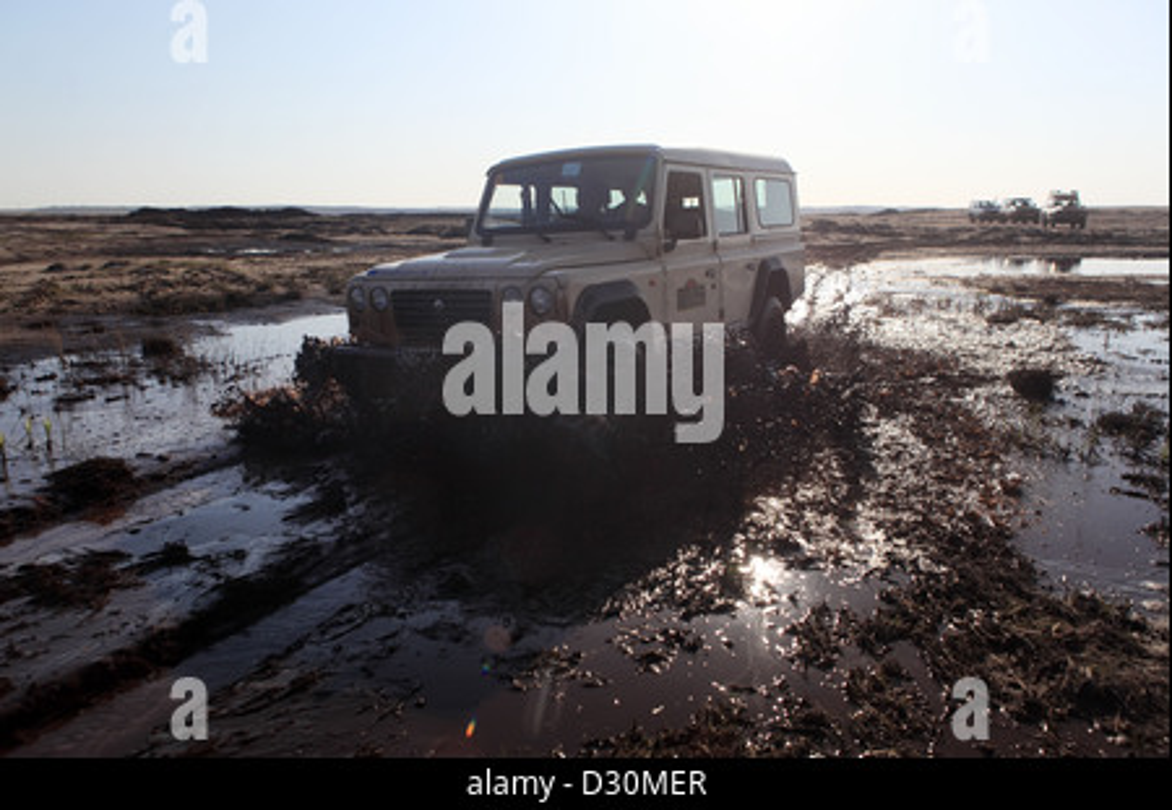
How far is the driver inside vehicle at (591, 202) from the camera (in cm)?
618.8
